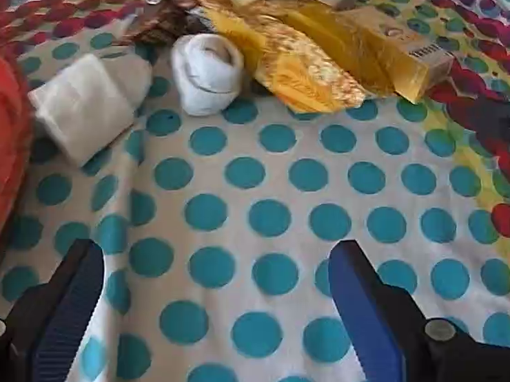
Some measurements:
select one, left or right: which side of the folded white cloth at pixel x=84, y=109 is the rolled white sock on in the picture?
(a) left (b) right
b
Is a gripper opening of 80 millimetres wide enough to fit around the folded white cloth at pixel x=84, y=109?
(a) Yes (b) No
a
